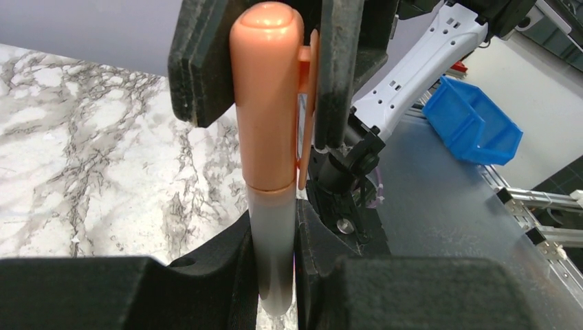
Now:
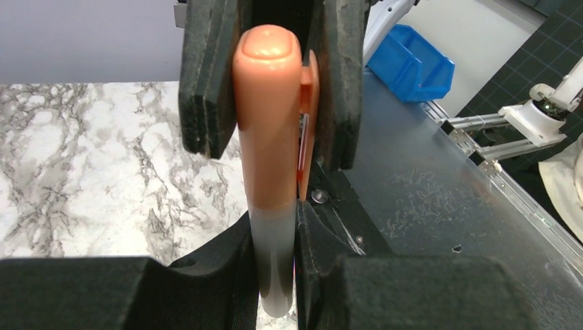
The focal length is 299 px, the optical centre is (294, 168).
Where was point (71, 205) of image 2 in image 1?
[110, 169]
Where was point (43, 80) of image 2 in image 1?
[128, 67]
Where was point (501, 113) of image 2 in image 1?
[574, 196]
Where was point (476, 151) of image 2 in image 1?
[535, 228]
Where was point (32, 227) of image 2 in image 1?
[72, 178]
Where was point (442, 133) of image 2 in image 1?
[497, 200]
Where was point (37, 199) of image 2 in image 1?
[85, 157]
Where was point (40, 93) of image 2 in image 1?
[121, 76]
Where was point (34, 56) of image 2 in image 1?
[126, 46]
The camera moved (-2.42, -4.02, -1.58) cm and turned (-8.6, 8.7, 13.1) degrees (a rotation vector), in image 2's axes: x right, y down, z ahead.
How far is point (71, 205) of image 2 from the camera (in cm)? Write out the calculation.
In image 1: (110, 169)
Lens distortion: small
With the camera's turn undone = (110, 169) rotated by (8.6, -8.7, -13.1) degrees = (41, 174)
Parallax in y = 174 - 205 = -31 px
Pixels from centre = 174 - 168 = 6 px
Depth = (focal length * move down - pixels from centre * move ahead) / parallax = (299 * (-4.02) - 6 * (-1.58)) / (-31) = (-1201.98 - (-9.48)) / (-31) = -1192.5 / (-31) = 38.5 cm
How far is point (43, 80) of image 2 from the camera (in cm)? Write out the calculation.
In image 1: (128, 67)
Lens distortion: small
With the camera's turn undone = (128, 67) rotated by (8.6, -8.7, -13.1) degrees = (22, 54)
Parallax in y = 54 - 80 = -26 px
Pixels from centre = 54 - 168 = -114 px
Depth = (focal length * move down - pixels from centre * move ahead) / parallax = (299 * (-4.02) - (-114) * (-1.58)) / (-26) = (-1201.98 - 180.12) / (-26) = -1382.1 / (-26) = 53.2 cm
